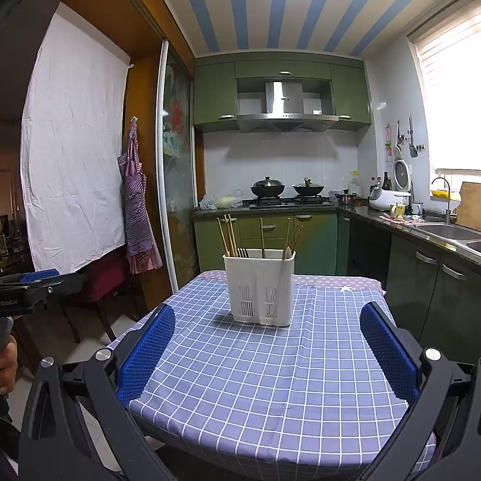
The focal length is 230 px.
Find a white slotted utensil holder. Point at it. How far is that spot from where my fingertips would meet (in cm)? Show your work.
Where the fingertips would meet: at (266, 306), depth ≈ 12.9 cm
White slotted utensil holder: at (261, 286), depth ≈ 46.4 cm
Ahead = object depth − fingertip depth = 46.4 − 12.9 = 33.5 cm
Right of the fingertips ≈ -0.7 cm
Down from the fingertips ≈ 5.2 cm
Straight-line distance = √(ahead² + right² + down²) = √(33.5² + (-0.7)² + 5.2²) = 33.9 cm
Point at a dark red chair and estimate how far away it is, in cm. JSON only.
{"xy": [96, 288], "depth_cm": 116.1}
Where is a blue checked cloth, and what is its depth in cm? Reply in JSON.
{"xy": [267, 370], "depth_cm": 35.5}
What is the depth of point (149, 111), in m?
1.232
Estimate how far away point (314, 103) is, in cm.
221.5
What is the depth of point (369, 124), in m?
1.938
